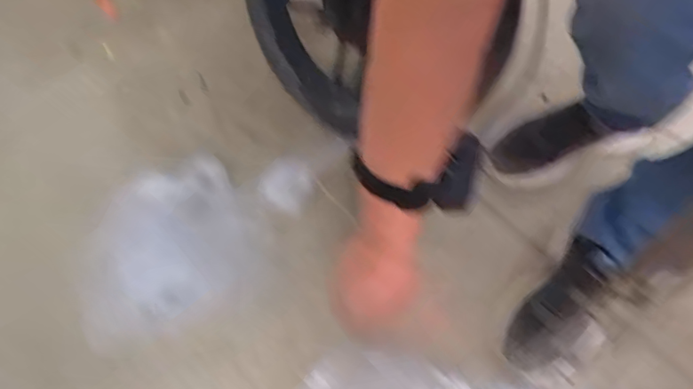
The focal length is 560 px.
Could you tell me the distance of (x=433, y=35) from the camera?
1.149 feet

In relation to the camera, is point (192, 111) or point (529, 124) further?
point (192, 111)

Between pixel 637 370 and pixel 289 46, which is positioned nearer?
pixel 637 370

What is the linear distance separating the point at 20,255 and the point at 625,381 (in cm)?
80.8

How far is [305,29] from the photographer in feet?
2.508

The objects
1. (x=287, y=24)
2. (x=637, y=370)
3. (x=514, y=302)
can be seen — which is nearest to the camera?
(x=637, y=370)

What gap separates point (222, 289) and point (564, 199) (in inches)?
18.66

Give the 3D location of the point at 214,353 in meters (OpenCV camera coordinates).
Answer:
(-0.155, 0.187, 0.659)

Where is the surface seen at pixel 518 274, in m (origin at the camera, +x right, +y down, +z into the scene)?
(0.217, 0.101, 0.706)

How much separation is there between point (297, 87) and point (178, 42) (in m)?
0.257

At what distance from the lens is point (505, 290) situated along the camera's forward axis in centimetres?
69.7

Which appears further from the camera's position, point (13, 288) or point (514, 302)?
point (13, 288)

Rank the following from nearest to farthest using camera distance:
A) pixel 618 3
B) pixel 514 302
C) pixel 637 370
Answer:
pixel 618 3
pixel 637 370
pixel 514 302

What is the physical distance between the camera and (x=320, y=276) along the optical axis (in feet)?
2.356

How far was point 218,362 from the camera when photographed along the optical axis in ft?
2.155

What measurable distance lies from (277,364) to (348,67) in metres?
0.402

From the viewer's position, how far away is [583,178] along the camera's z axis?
778mm

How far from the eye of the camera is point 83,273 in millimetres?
624

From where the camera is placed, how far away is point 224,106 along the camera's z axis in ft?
3.202

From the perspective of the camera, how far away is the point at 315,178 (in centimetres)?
75.0

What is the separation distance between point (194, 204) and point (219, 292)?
4.45 inches

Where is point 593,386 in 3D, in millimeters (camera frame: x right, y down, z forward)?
(266, 208, 606)

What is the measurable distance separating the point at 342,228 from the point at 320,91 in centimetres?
21.3
